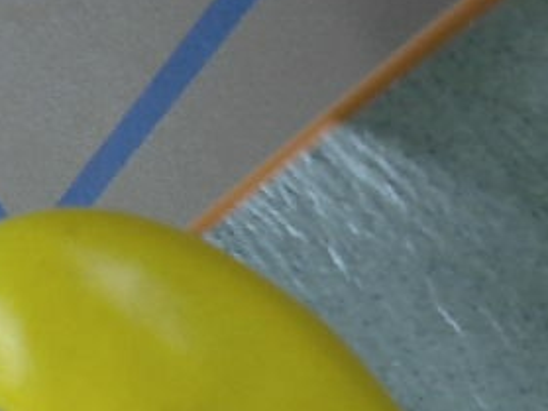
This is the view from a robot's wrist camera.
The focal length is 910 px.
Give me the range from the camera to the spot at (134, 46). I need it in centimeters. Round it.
approximately 28 centimetres
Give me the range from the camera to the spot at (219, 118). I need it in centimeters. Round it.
approximately 27 centimetres
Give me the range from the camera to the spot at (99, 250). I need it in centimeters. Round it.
approximately 11 centimetres
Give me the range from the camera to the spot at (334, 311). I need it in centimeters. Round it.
approximately 19 centimetres
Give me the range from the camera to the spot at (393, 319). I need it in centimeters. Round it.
approximately 18 centimetres
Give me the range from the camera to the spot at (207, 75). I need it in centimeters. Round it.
approximately 27 centimetres
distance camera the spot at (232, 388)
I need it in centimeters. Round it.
approximately 10 centimetres
